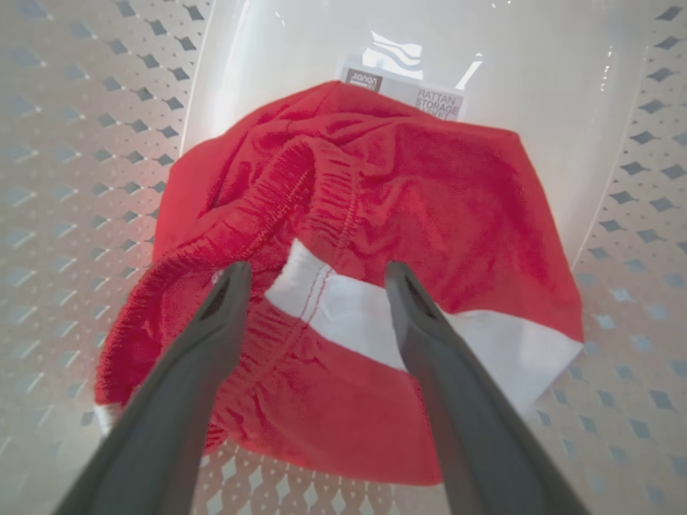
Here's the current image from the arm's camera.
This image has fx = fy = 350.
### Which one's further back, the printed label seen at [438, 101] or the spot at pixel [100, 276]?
The printed label seen at [438, 101]

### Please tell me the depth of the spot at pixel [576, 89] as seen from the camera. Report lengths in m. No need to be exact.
Approx. 0.16 metres

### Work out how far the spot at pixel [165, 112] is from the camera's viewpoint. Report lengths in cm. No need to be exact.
Approx. 15 centimetres

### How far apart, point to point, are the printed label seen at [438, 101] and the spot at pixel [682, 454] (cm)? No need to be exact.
Approx. 16 centimetres

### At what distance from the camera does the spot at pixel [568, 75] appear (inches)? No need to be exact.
Approx. 6 inches

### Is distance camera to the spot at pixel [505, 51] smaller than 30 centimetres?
Yes

